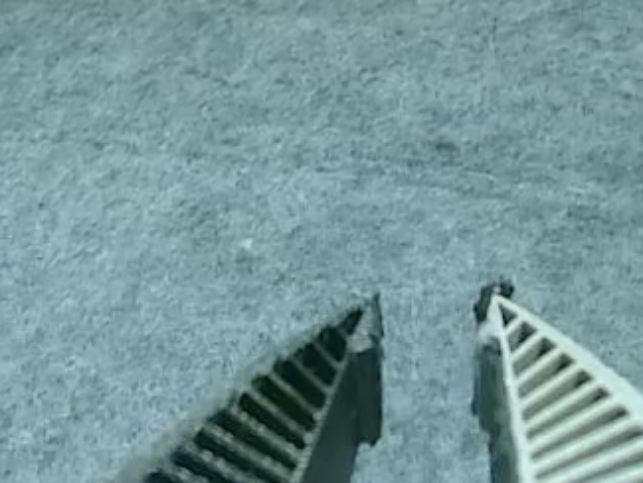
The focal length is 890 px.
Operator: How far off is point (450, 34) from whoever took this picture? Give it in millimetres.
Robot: 260 mm
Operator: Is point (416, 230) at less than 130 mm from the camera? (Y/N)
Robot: N
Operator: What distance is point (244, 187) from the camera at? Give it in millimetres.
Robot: 261 mm
